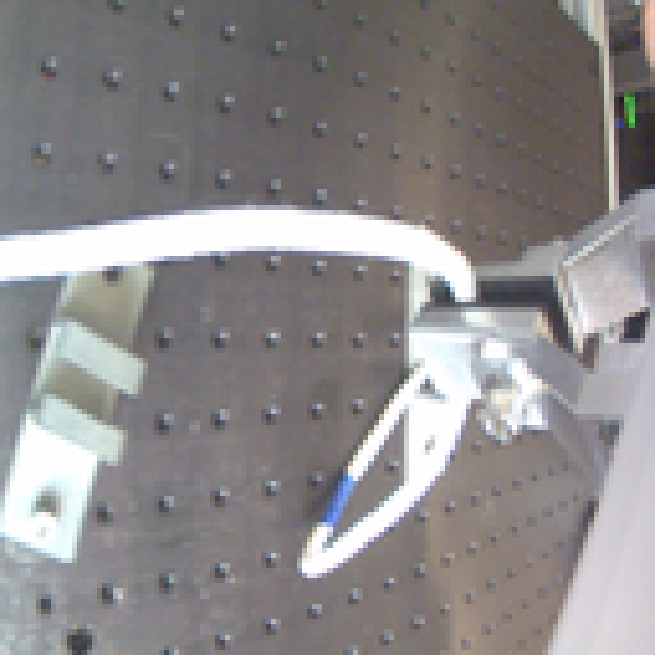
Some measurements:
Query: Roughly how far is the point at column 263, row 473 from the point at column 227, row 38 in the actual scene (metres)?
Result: The Euclidean distance from the point at column 263, row 473 to the point at column 227, row 38 measures 0.147 metres.
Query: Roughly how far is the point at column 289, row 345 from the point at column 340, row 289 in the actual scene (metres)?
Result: The Euclidean distance from the point at column 289, row 345 to the point at column 340, row 289 measures 0.036 metres.
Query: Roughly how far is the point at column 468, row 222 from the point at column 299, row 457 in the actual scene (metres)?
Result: The Euclidean distance from the point at column 468, row 222 to the point at column 299, row 457 measures 0.158 metres.
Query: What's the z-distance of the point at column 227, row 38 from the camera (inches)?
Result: From the viewpoint of this photo, the point at column 227, row 38 is 8.9 inches away.
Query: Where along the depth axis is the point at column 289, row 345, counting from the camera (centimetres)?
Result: Measured from the camera, the point at column 289, row 345 is 24.8 centimetres away.
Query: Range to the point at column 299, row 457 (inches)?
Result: From where the picture was taken, the point at column 299, row 457 is about 9.9 inches away.
